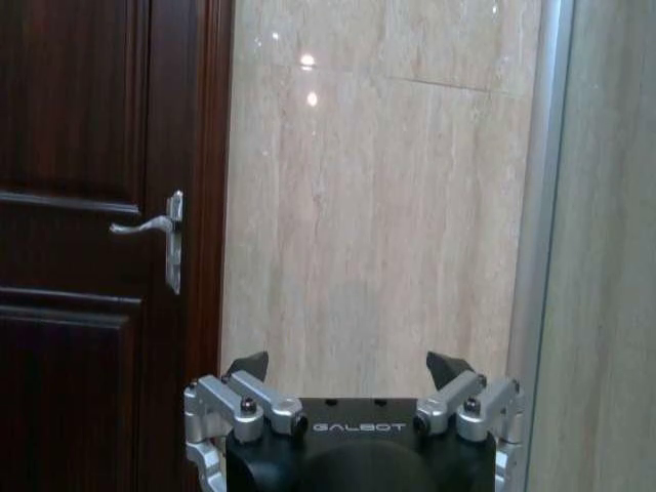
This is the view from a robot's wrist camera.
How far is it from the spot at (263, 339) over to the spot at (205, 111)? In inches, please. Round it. Around 12in.
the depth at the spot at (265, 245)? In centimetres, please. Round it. I'd estimate 57cm.
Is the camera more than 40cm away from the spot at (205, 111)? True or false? True
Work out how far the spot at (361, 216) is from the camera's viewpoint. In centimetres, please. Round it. It's about 57cm away.
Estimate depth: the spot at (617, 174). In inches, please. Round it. About 23in.
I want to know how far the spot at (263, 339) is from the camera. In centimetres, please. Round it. I'd say 58cm.
